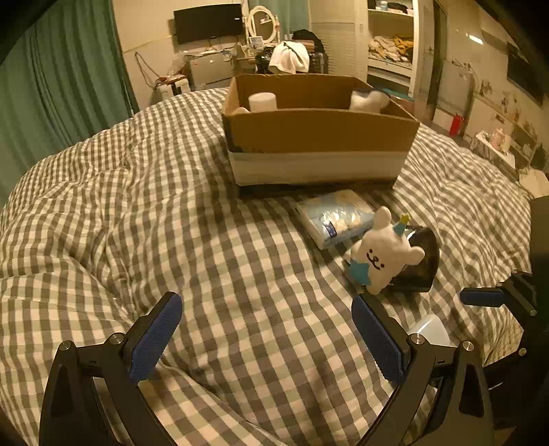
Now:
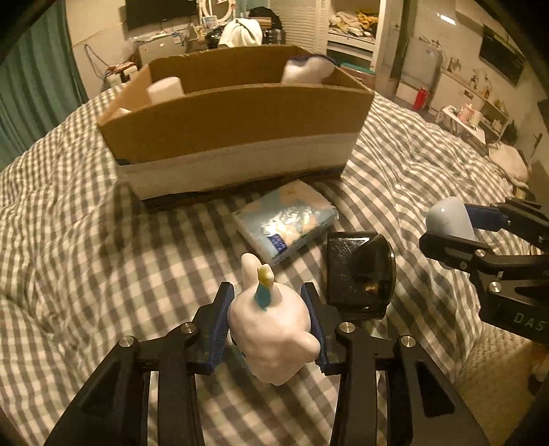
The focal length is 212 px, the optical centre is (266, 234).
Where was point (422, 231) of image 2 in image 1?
[455, 231]
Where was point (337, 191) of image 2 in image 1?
[391, 197]
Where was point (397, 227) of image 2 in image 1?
[436, 227]
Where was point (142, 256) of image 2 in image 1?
[245, 226]
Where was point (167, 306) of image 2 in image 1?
[267, 265]
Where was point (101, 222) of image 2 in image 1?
[198, 198]
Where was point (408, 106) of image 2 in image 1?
[444, 133]
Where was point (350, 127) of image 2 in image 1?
[401, 148]
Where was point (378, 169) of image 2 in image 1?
[421, 183]
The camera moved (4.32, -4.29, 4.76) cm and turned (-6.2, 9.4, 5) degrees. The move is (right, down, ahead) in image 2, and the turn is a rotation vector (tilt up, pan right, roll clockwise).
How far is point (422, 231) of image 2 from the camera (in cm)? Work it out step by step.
In image 1: (455, 231)
Lens distortion: too large to triangulate
Depth ≈ 18.0 cm
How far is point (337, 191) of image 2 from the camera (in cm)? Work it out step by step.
In image 1: (391, 197)
Lens distortion: too large to triangulate
Depth ≈ 20.8 cm
